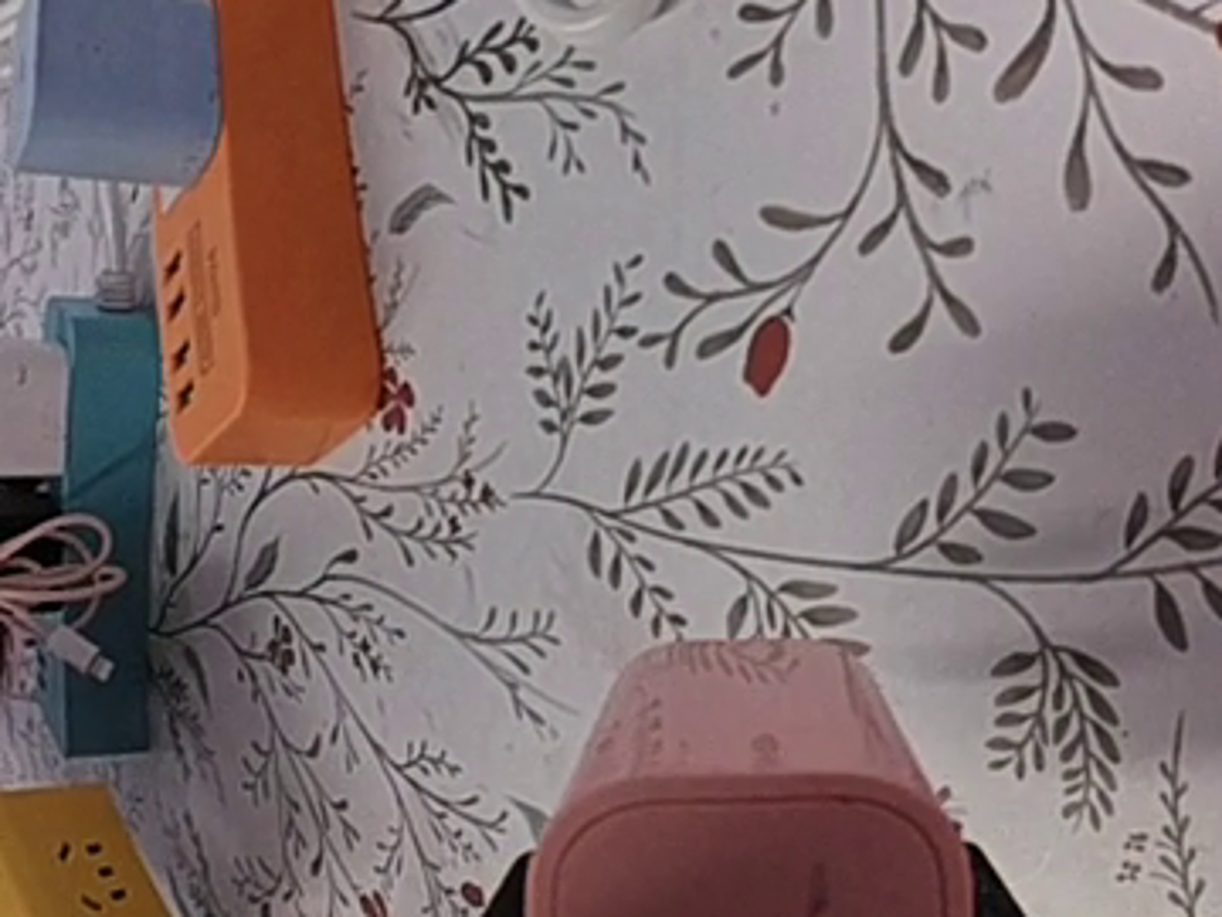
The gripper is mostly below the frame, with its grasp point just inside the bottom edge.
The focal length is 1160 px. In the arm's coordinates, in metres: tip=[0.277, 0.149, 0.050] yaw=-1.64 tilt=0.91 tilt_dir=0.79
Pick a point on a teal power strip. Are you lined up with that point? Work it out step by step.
Teal power strip: at (96, 718)
Spot straight below the gripper: (1017, 778)
Gap right in the picture ≈ -0.335 m
Gap up in the picture ≈ -0.058 m (measured in the arm's xy plane; from this camera angle, the point appears above the landing spot)
Picture right, in the arm's axes = (cos(yaw), sin(yaw)) = (cos(-1.64), sin(-1.64)) = (-0.069, -0.998)
Picture up, in the arm's axes = (-sin(yaw), cos(yaw)) = (0.998, -0.069)
Move = gap right × picture right + gap up × picture up = -0.335 × (-0.069, -0.998) + (-0.058) × (0.998, -0.069) = (-0.035, 0.338) m
Goal = tip + move = (0.277, 0.149) + (-0.035, 0.338) = (0.242, 0.487) m
Length of the move = √((-0.035)² + 0.338²) = 0.340 m
Lined up (within 0.02 m)? 0.340 ≥ 0.02, so no
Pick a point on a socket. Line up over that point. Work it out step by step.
Socket: at (269, 327)
Spot straight below the gripper: (1017, 778)
Gap right in the picture ≈ -0.146 m
Gap up in the picture ≈ 0.062 m
Picture right, in the arm's axes = (cos(yaw), sin(yaw)) = (cos(-1.64), sin(-1.64)) = (-0.069, -0.998)
Picture up, in the arm's axes = (-sin(yaw), cos(yaw)) = (0.998, -0.069)
Move = gap right × picture right + gap up × picture up = -0.146 × (-0.069, -0.998) + 0.062 × (0.998, -0.069) = (0.072, 0.141) m
Goal = tip + move = (0.277, 0.149) + (0.072, 0.141) = (0.349, 0.290) m
Length of the move = √(0.072² + 0.141²) = 0.158 m
Already lined up (within 0.02 m)? 0.158 ≥ 0.02, so no
